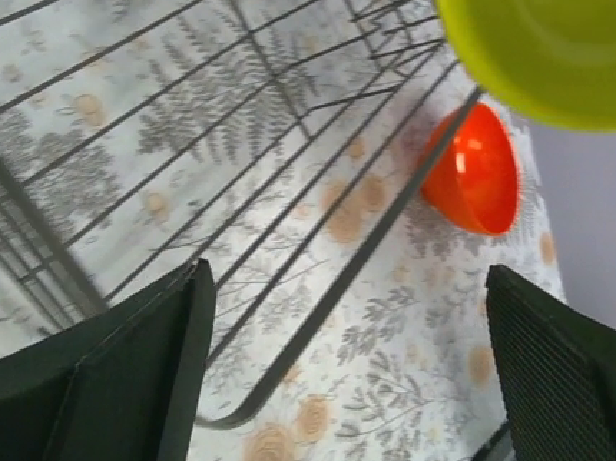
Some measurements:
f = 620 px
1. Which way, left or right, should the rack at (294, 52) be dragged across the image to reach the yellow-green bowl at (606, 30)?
right
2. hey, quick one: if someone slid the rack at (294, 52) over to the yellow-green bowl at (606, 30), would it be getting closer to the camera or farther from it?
closer
